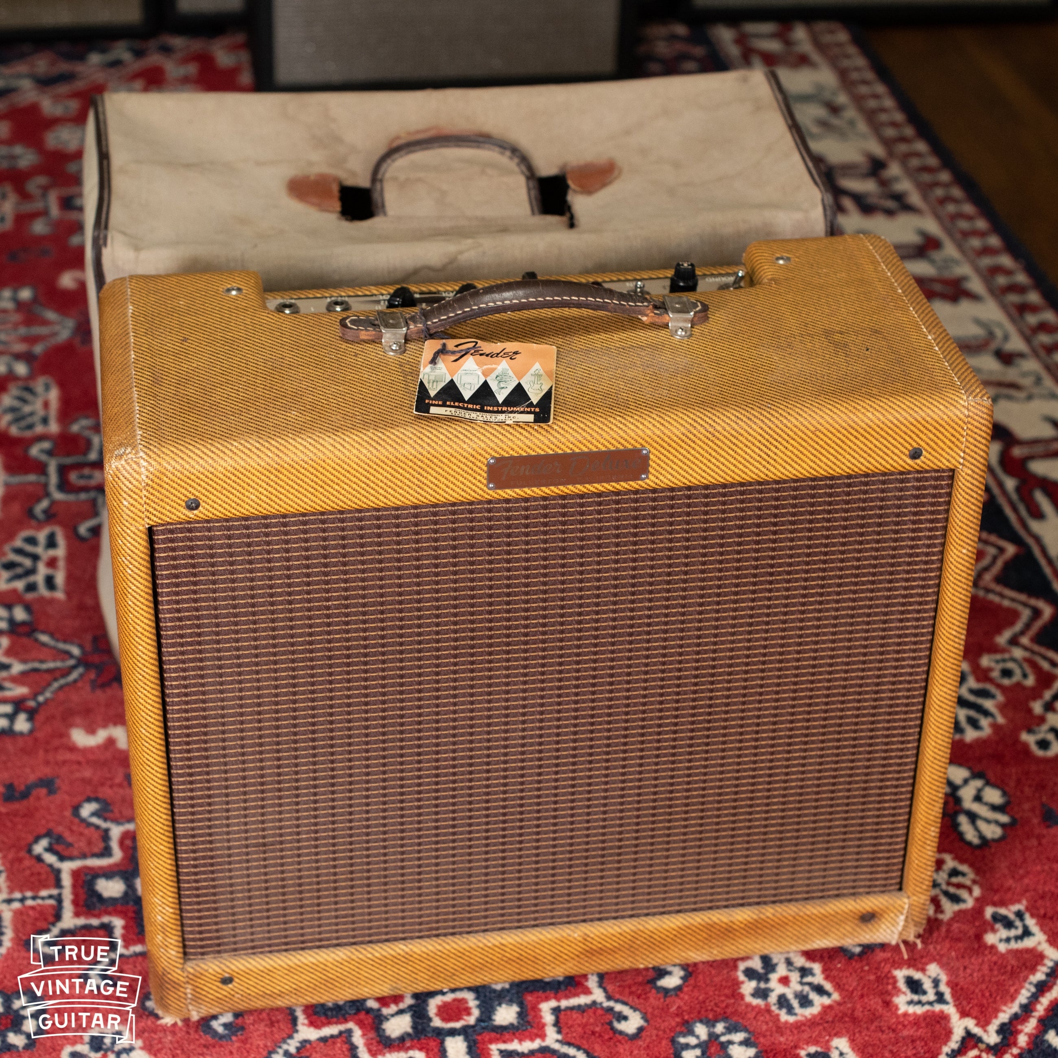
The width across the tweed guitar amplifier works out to 0.53 metres.
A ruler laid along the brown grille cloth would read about 0.47 metres.
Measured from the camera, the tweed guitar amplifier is 1.38 metres away.
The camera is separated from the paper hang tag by 1.33 metres.
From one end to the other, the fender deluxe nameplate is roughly 0.09 metres.
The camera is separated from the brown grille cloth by 1.43 metres.
